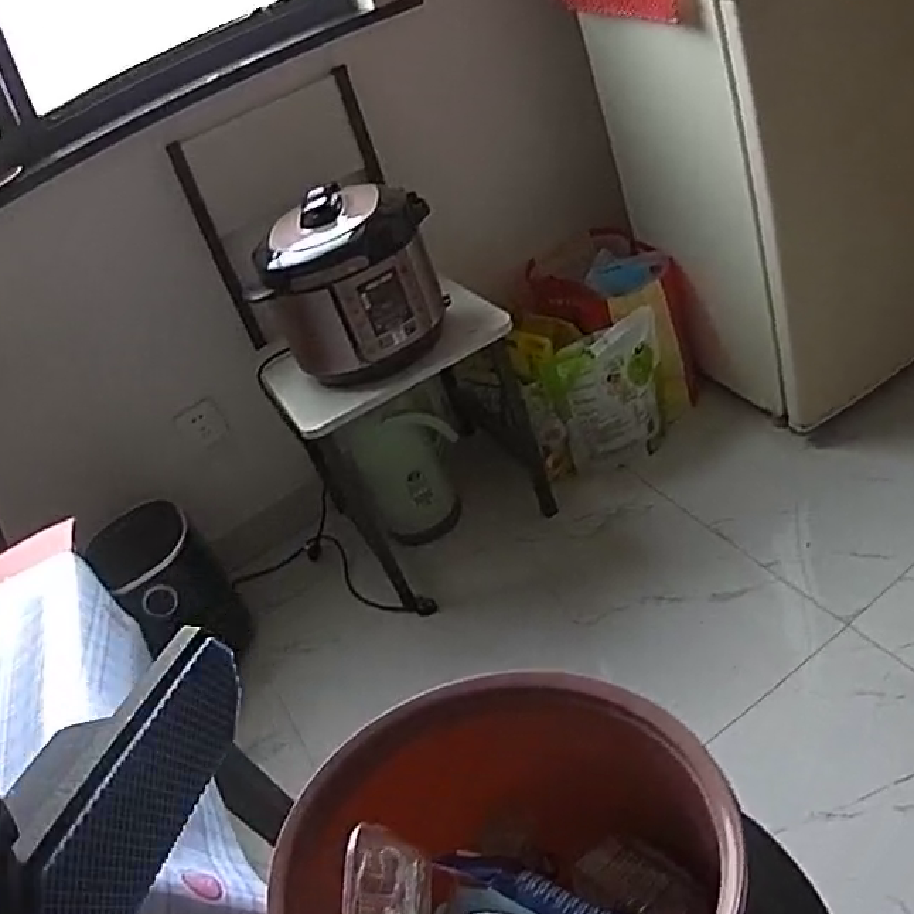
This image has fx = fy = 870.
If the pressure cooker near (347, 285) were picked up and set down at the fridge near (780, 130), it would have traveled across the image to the right.
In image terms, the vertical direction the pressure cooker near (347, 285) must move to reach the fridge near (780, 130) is up.
